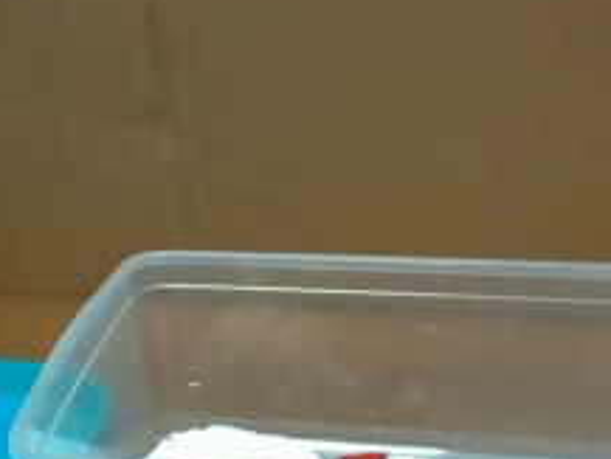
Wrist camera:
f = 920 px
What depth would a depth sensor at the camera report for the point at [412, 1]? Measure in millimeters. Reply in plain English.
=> Seen from the camera, the point at [412, 1] lies at a depth of 567 mm.
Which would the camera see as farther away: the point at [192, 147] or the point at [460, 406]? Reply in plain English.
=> In this photo, of the point at [192, 147] and the point at [460, 406], the more distant one is the point at [192, 147].
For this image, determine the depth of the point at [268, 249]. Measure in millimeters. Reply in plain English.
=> The depth at the point at [268, 249] is 632 mm.
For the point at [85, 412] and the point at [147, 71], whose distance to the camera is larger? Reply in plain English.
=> Between the point at [85, 412] and the point at [147, 71], the more distant from the lens is the point at [147, 71].
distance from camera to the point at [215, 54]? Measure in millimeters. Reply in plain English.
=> The point at [215, 54] is at a depth of 588 mm.
